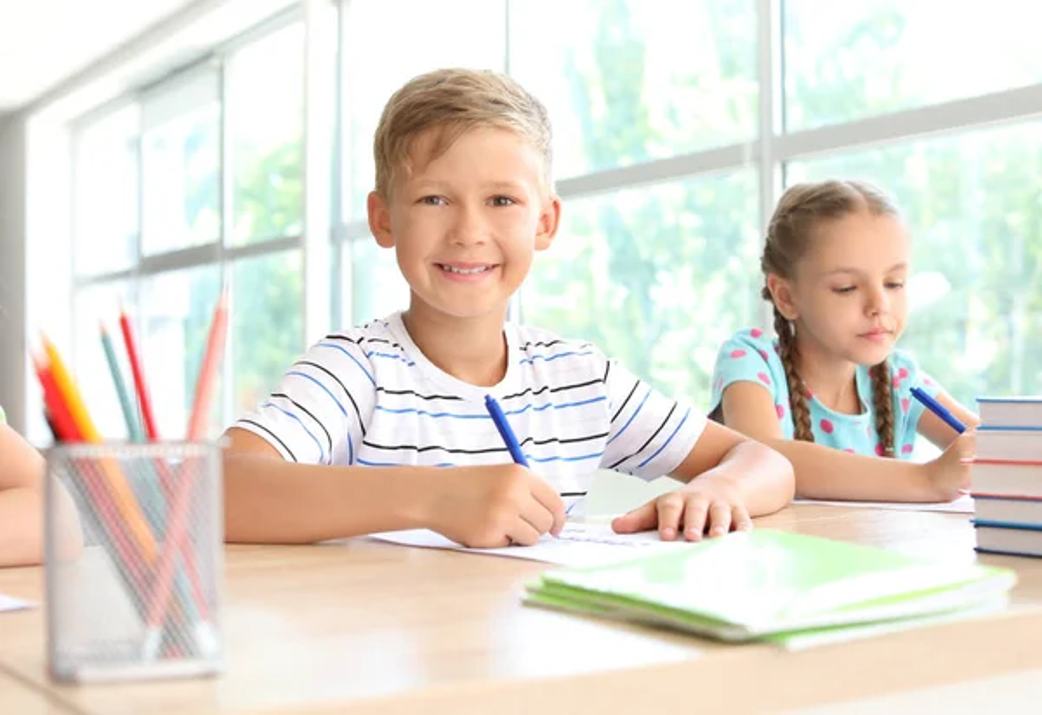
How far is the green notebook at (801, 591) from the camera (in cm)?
67.6
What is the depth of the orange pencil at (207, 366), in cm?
57.7
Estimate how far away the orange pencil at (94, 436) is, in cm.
54.1
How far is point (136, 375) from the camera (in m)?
0.598
